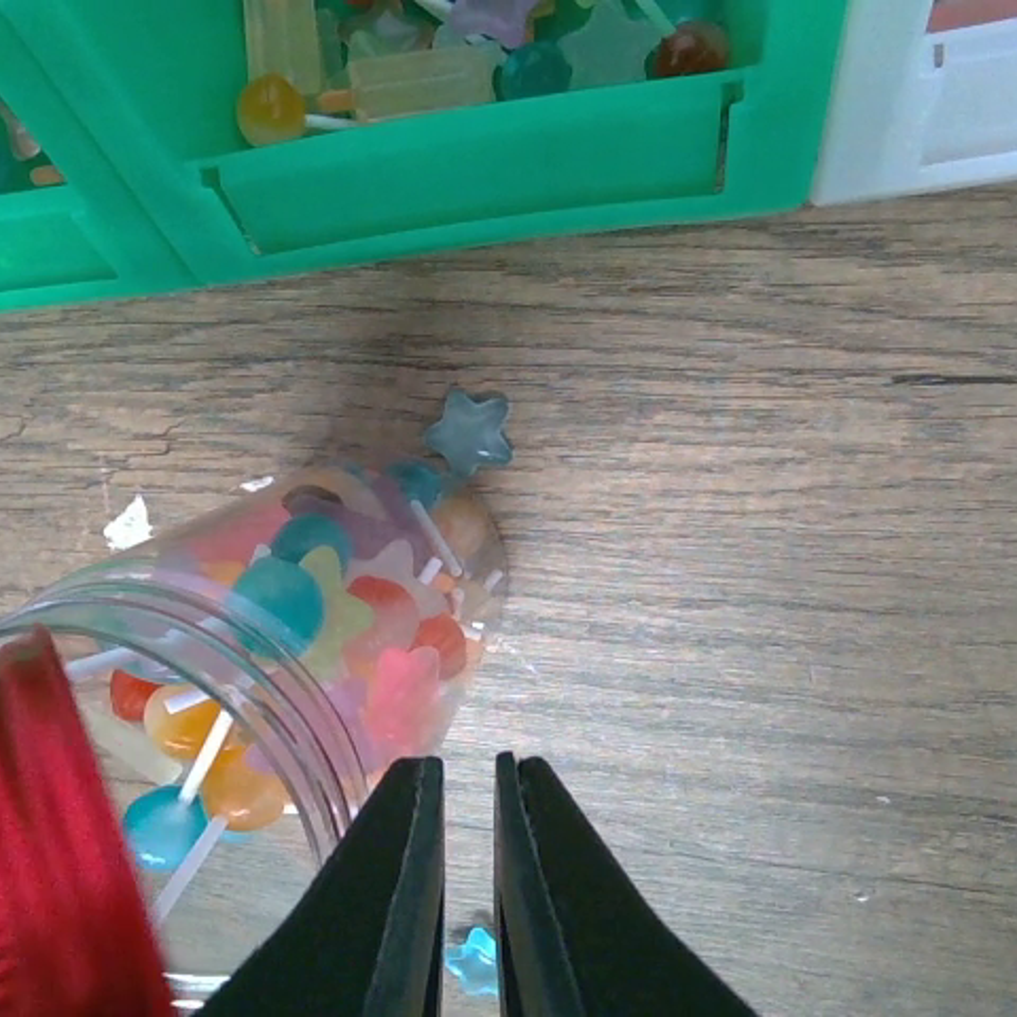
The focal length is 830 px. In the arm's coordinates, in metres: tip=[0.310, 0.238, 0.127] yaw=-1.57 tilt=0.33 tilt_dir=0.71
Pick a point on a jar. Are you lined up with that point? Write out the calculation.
Jar: at (280, 647)
Where the gripper would land: (565, 563)
Offset right in the image ≈ -0.028 m
Offset up in the image ≈ 0.013 m (measured parallel to the ground, though from here the point appears below the landing spot)
Image right, in the arm's axes = (cos(yaw), sin(yaw)) = (cos(-1.57), sin(-1.57)) = (0.001, -1.000)
Image up, in the arm's axes = (-sin(yaw), cos(yaw)) = (1.000, 0.001)
Move = offset right * image right + offset up * image up = -0.028 * (0.001, -1.000) + 0.013 * (1.000, 0.001) = (0.013, 0.028) m
Target = tip + move = (0.310, 0.238) + (0.013, 0.028) = (0.323, 0.266) m
Distance to move = sqrt(0.013^2 + 0.028^2) = 0.031 m
Lined up (within 0.02 m)? 0.031 >= 0.02, so no
